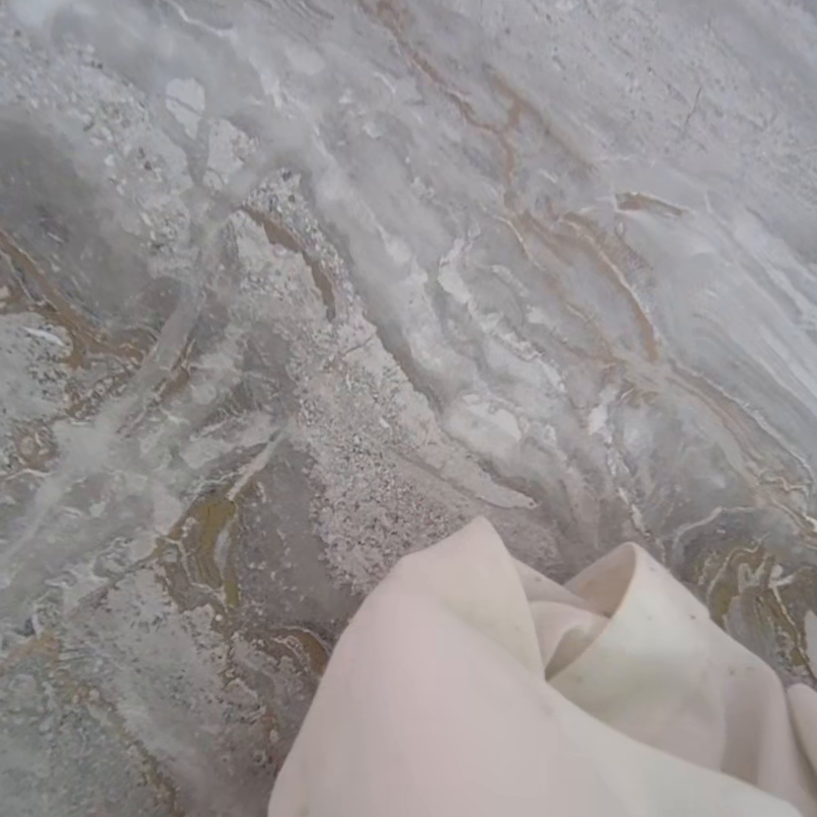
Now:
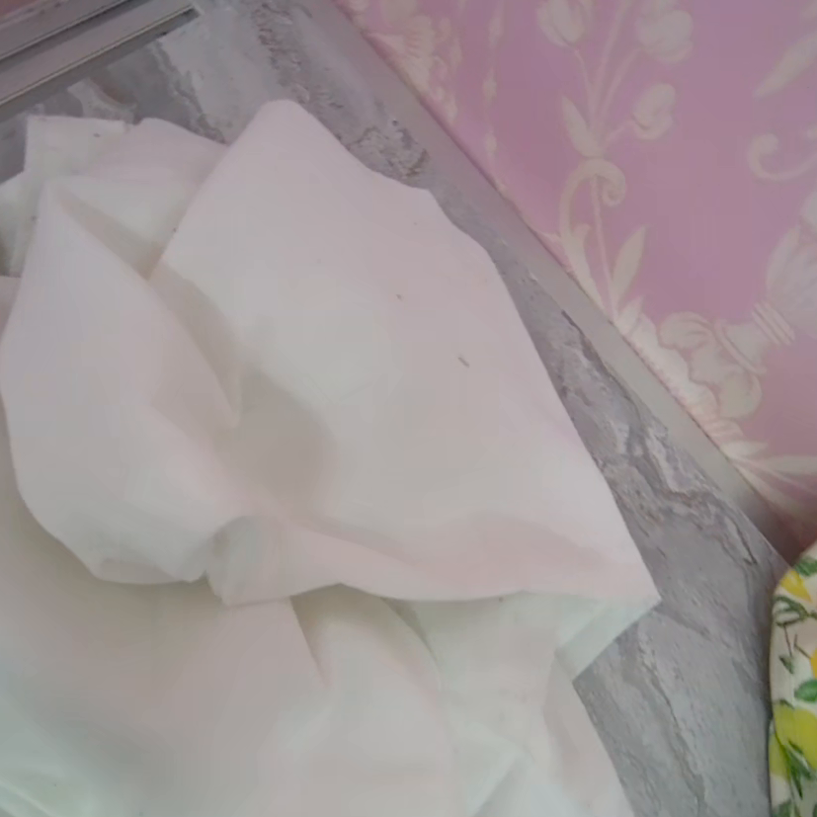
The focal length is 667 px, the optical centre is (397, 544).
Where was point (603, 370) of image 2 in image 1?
out of view
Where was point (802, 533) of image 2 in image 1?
out of view
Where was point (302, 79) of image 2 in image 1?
out of view
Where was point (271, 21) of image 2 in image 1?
out of view
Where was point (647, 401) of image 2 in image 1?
out of view
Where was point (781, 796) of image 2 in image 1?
out of view
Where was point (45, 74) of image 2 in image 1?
out of view
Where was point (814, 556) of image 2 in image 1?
out of view
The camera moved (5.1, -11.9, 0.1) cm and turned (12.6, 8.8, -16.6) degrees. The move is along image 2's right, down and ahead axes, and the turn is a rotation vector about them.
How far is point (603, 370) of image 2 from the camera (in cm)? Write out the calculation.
Match in image 1: out of view, so can't triangulate
Depth by eye ≈ 33.0 cm
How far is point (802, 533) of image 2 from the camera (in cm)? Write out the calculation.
Match in image 1: out of view, so can't triangulate
Depth by eye ≈ 36.7 cm
